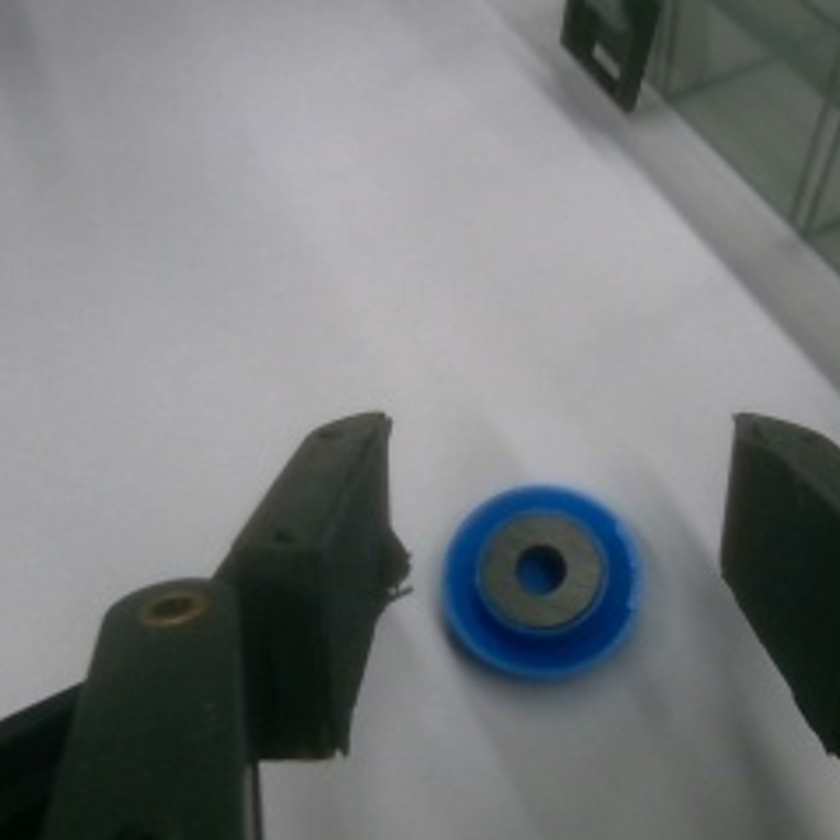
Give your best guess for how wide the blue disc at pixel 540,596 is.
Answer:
Around 2.8 centimetres.
